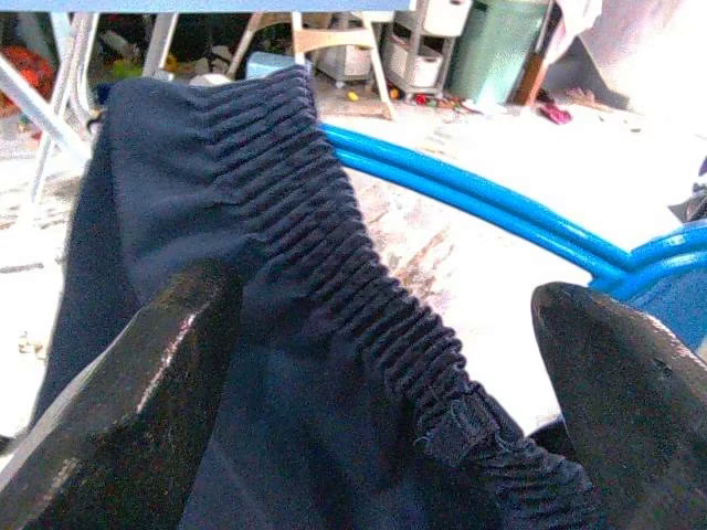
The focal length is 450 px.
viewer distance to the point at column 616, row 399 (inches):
2.9
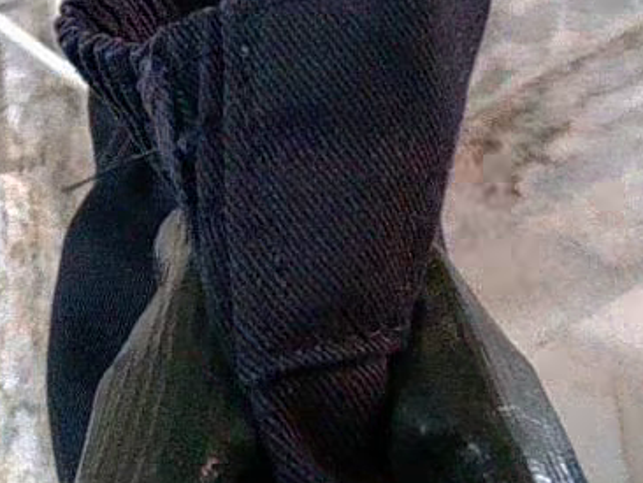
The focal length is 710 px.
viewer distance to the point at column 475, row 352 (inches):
2.4
